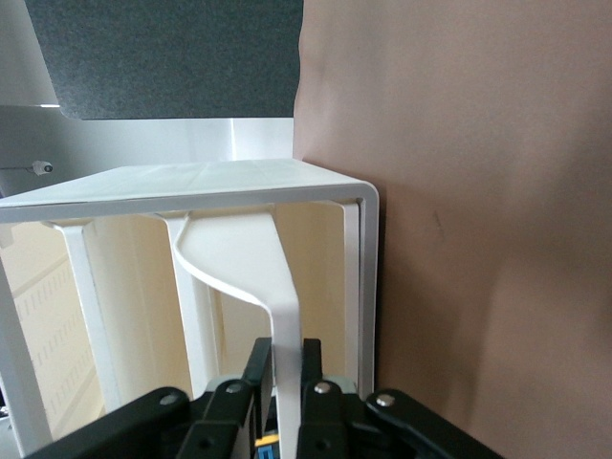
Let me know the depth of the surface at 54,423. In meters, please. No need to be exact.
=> roughly 0.31 m
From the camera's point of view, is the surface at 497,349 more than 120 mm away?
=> yes
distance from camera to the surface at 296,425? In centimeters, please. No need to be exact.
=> roughly 16 cm
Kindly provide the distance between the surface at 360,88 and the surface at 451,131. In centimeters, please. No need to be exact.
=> roughly 16 cm
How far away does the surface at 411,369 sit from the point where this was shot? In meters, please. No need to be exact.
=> roughly 0.26 m
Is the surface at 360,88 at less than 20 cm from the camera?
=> no
